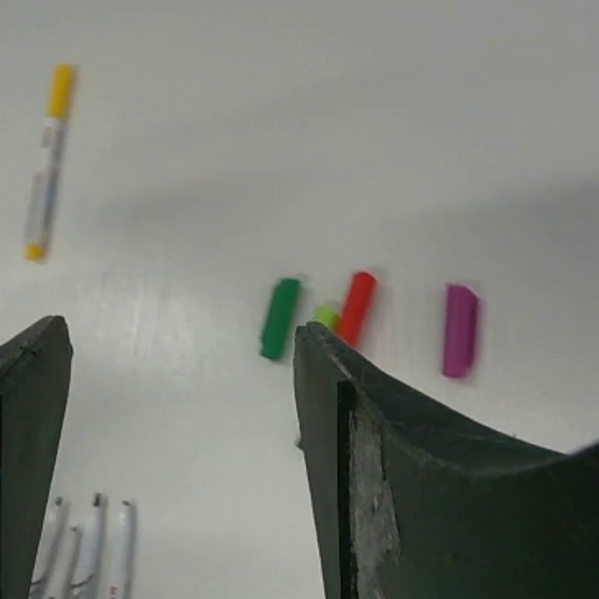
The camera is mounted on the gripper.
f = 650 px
> Which side edge, right or left, would the yellow cap at x=65, y=78 leave the frame through if it took the shortest horizontal path out?
Left
> Would tapping the yellow cap at x=65, y=78 from the left move it closer to the middle of the image?
Yes
